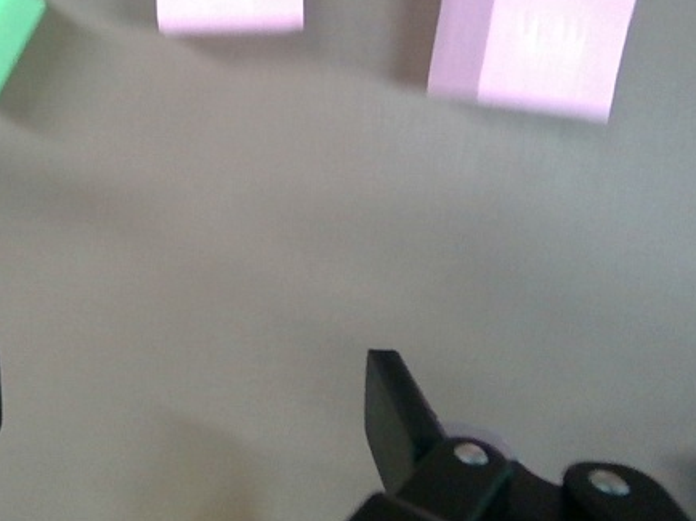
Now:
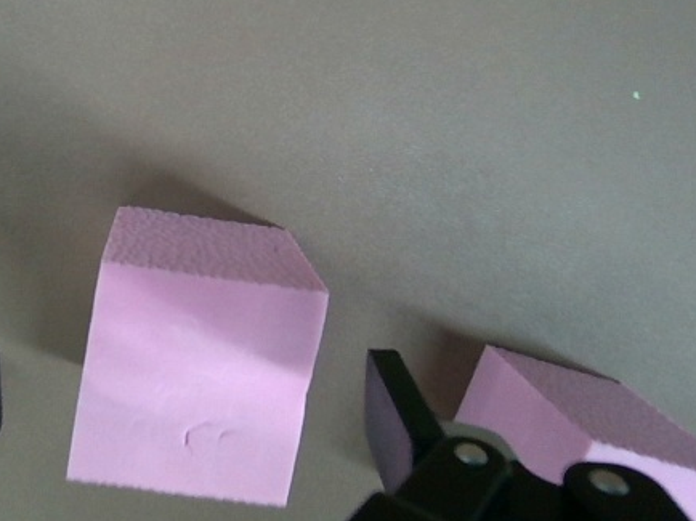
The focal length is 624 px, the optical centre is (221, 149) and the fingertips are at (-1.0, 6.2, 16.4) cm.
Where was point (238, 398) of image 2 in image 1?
out of view
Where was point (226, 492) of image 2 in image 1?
[263, 15]
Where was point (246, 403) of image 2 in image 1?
out of view
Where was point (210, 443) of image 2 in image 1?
out of view
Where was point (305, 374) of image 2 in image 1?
out of view
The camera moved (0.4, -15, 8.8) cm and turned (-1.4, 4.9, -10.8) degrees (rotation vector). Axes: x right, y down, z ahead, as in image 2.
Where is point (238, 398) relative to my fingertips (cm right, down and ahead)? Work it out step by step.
Same point in image 1: out of view, so can't triangulate
Depth by eye ≈ 16.0 cm
Right of the camera = (x - centre x) · depth / focal length = (238 - 221) · 16.0 / 624 = 0.4 cm
Down from the camera = (y - centre y) · depth / focal length = (398 - 149) · 16.0 / 624 = 6.4 cm
From the fingertips = (right, down, depth) - fingertips = (0.4, 6.4, 16.0) - (-1.0, 6.2, 16.4) = (1.4, 0.2, -0.4) cm
Would the fingertips close on that exact spot? yes
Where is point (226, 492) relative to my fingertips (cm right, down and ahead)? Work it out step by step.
Same point in image 1: (263, 15)
Lens distortion: small
Corrected for the turn = (263, 15) rotated by (1.4, -4.9, 10.8) degrees = (236, 5)
Disparity in y = 5 - 492 = -487 px
Pixels from centre = 5 - 149 = -144 px
Depth = (focal length · move down - pixels from centre · move ahead) / disparity = (624 · (-15) - (-144) · 8.8) / (-487) = (-9360 - (-1267.2)) / (-487) = -8092.8 / (-487) = 16.6 cm
Right of the camera = (x - centre x) · depth / focal length = (226 - 221) · 16.6 / 624 = 0.1 cm
Down from the camera = (y - centre y) · depth / focal length = (492 - 149) · 16.6 / 624 = 9.1 cm
From the fingertips = (right, down, depth) - fingertips = (0.1, 9.1, 16.6) - (-1.0, 6.2, 16.4) = (1.1, 2.9, 0.2) cm
Would the fingertips close on that exact spot? no
